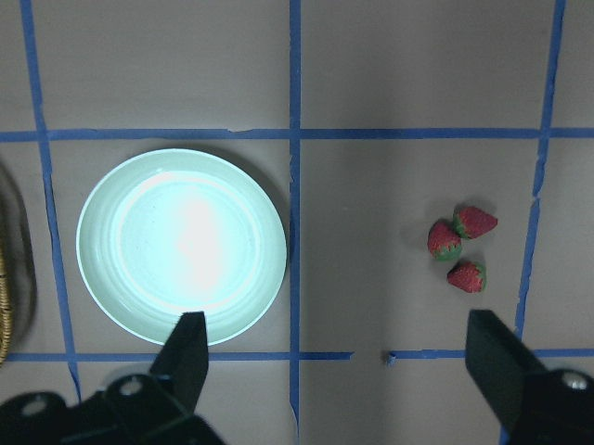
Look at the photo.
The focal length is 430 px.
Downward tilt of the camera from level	76°
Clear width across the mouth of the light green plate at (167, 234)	18.7 cm
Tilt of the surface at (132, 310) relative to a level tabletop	18°
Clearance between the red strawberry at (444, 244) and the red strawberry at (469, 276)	2.0 cm
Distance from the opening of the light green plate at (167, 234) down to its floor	1.3 cm
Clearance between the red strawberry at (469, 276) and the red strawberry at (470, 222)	3.0 cm
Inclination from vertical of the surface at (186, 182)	84°
